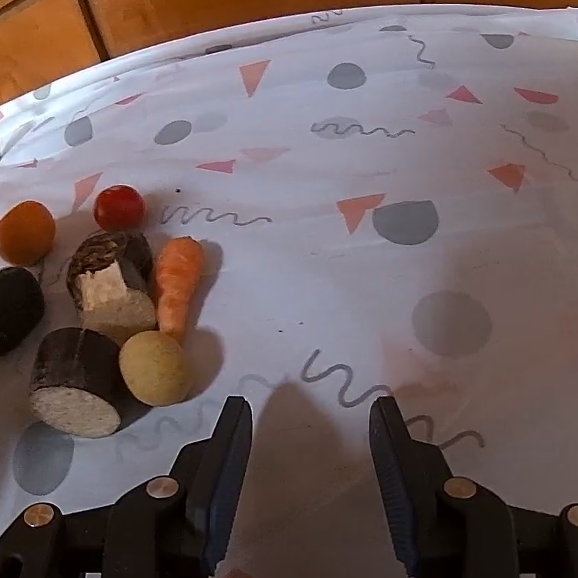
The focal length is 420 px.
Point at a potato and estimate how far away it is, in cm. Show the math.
Pixel: (155, 367)
Endpoints: (145, 331), (166, 406)
Apparent size = √((166 - 145)² + (406 - 331)²) = 78 px
Physical size ≈ 2.7 cm
Depth = focal length × physical size / apparent size = 420 × 2.7 / 78 = 14.5 cm
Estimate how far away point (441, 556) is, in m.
0.063
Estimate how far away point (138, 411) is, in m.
0.141
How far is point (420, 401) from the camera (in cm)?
13.1
